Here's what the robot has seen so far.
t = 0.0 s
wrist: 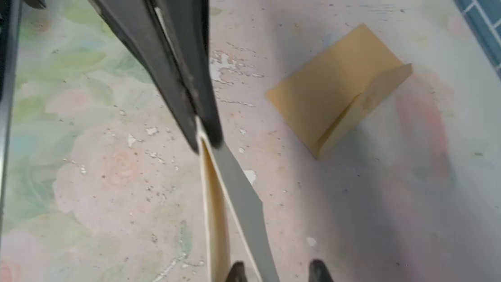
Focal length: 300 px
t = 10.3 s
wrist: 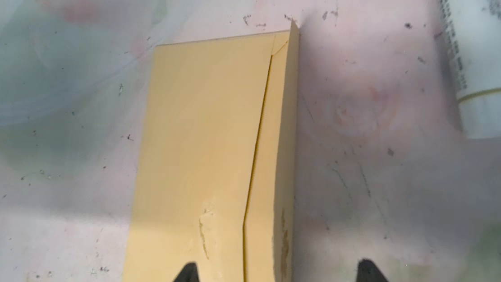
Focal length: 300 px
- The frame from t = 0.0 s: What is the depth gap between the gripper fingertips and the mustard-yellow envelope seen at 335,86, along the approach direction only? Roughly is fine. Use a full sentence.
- The forward offset of the mustard-yellow envelope seen at 335,86 from the gripper's fingertips along the gripper's axis is 0.35 m.
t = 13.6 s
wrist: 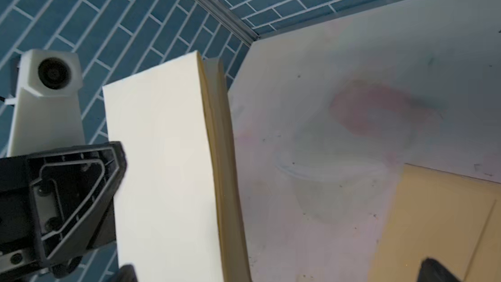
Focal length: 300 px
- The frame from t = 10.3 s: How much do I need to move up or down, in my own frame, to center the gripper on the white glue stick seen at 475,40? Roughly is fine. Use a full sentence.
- Measured in the wrist cam image, the white glue stick seen at 475,40's vertical distance from the end effector's aim line is 0.05 m up.
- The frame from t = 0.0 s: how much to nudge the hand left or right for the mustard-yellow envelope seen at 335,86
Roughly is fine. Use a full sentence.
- Centering the tool tip on the mustard-yellow envelope seen at 335,86 calls for a sideways translation of 0.09 m to the right.
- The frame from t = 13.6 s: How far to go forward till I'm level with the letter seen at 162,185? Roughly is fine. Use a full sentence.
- The approach depth from the fingertips to the letter seen at 162,185 is about 0.05 m.
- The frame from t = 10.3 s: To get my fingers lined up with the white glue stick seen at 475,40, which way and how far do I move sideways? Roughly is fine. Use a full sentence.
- Measured left/right from the fingertips, the white glue stick seen at 475,40 sits 0.09 m to the right.
